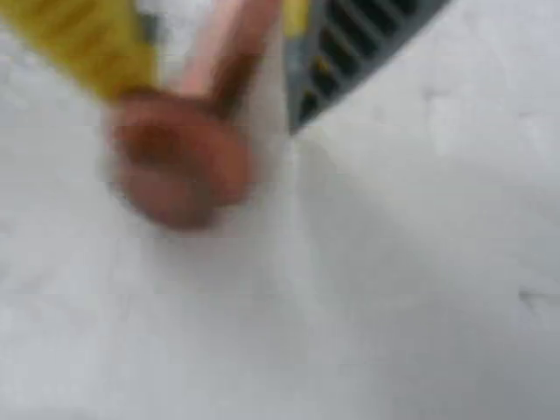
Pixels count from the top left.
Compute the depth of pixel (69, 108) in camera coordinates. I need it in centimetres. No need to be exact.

The depth of pixel (69, 108) is 12 cm.

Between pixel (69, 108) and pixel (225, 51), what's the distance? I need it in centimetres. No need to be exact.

The real-world distance between pixel (69, 108) and pixel (225, 51) is approximately 5 cm.

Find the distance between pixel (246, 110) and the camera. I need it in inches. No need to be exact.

Pixel (246, 110) appears at a camera distance of 5 in.

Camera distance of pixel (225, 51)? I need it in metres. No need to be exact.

Pixel (225, 51) has a depth from the camera of 0.11 m.

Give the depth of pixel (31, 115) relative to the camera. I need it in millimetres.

Relative to the camera, pixel (31, 115) sits at a depth of 123 mm.

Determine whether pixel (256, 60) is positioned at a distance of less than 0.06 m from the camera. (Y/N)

N

